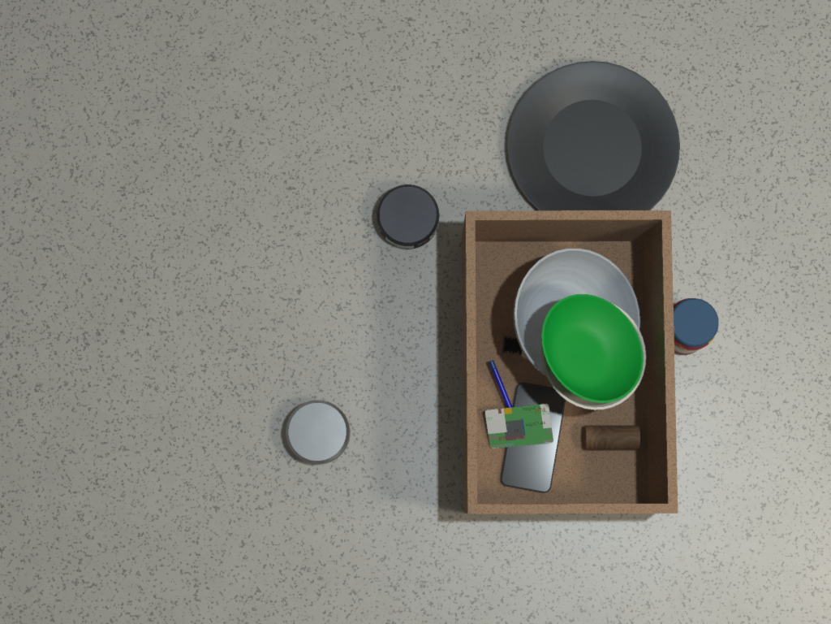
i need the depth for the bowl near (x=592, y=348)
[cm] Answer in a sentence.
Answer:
The depth of the bowl near (x=592, y=348) is 201 cm.
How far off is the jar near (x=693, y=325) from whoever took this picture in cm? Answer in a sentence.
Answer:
The camera sees the jar near (x=693, y=325) at a depth of 203 cm.
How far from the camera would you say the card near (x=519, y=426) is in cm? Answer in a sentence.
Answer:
The estimated depth of the card near (x=519, y=426) from the camera is 210 cm.
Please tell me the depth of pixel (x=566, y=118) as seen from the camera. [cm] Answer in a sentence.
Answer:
Along the camera's viewing axis, pixel (x=566, y=118) is 217 cm out.
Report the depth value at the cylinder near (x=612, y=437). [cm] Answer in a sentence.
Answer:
In camera coordinates, the cylinder near (x=612, y=437) has a depth of 208 cm.
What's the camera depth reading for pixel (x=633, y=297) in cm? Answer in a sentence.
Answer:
From the viewpoint of this photo, pixel (x=633, y=297) is 206 cm away.
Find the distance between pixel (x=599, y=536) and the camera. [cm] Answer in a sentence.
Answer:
Looking through the camera, pixel (x=599, y=536) is about 210 cm away.
